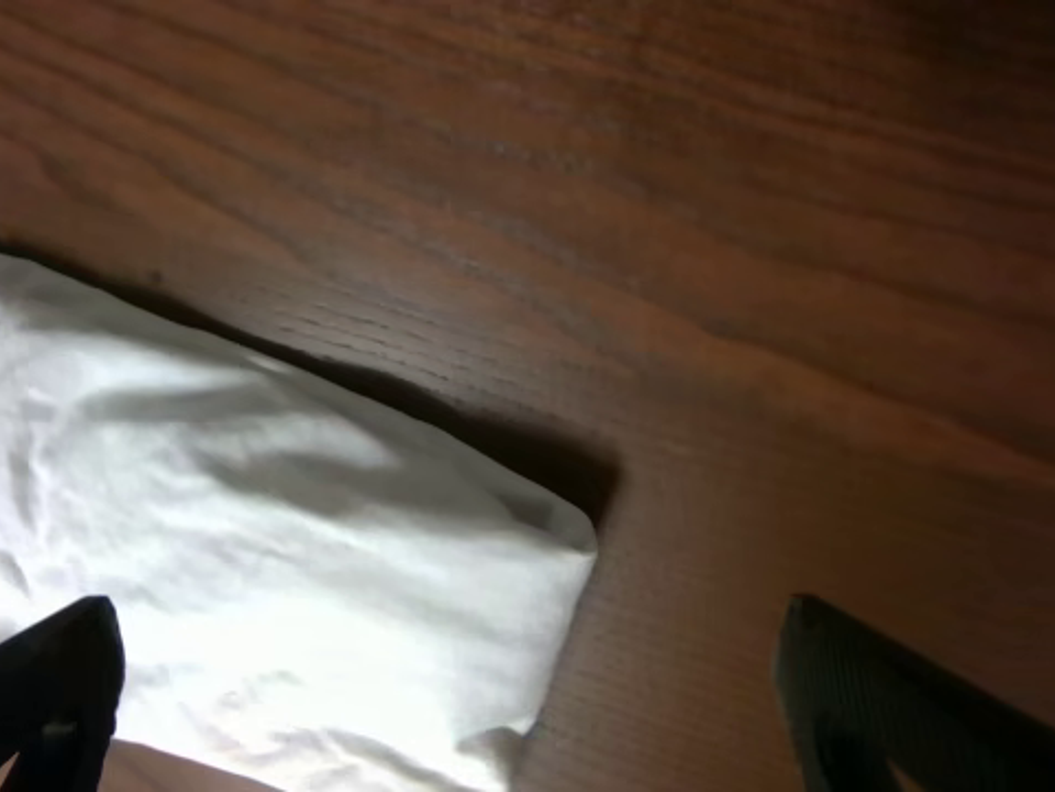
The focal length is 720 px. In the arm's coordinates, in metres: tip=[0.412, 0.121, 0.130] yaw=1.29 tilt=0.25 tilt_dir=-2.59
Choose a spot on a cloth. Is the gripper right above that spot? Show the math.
Cloth: at (335, 568)
Going straight down, the gripper lands at: (526, 390)
Gap right in the image ~ -0.058 m
Gap up in the image ~ -0.058 m
Image right, in the arm's axes = (cos(yaw), sin(yaw)) = (cos(1.29), sin(1.29)) = (0.277, 0.961)
Image up, in the arm's axes = (-sin(yaw), cos(yaw)) = (-0.961, 0.277)
Move = gap right * image right + gap up * image up = -0.058 * (0.277, 0.961) + (-0.058) * (-0.961, 0.277) = (0.040, -0.072) m
Target = tip + move = (0.412, 0.121) + (0.040, -0.072) = (0.452, 0.049) m
Length of the move = sqrt(0.040**2 + (-0.072)**2) = 0.082 m
Lined up (within 0.02 m)? 0.082 >= 0.02, so no
